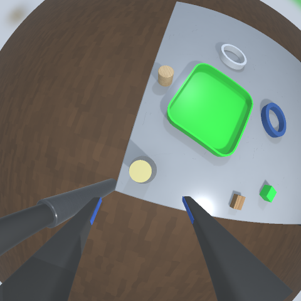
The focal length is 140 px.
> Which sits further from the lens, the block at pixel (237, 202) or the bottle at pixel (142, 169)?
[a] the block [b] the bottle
[a] the block
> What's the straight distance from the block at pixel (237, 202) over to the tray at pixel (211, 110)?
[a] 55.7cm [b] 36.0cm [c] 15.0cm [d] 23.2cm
[d] 23.2cm
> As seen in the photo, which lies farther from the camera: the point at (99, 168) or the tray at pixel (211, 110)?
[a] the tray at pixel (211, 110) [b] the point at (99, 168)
[b] the point at (99, 168)
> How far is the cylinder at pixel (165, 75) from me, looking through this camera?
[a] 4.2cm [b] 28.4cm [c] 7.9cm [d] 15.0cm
[b] 28.4cm
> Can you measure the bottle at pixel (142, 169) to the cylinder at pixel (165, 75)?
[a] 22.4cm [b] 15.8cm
[a] 22.4cm
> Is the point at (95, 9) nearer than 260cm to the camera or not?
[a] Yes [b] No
[a] Yes
